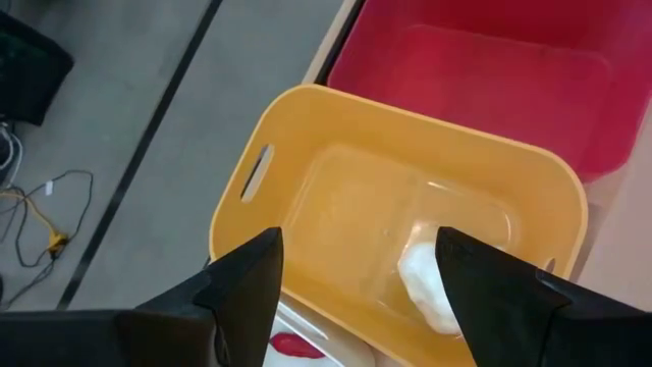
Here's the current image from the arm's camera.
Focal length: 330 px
**Question:** Give the horizontal offset in the image from the fingertips to the orange basket at [305, 194].
**Answer:** Left by 3.2 centimetres

**Question:** Would a 33 centimetres advance of the TCP along its approach vector fall short of the orange basket at [305, 194]?
**Answer:** No

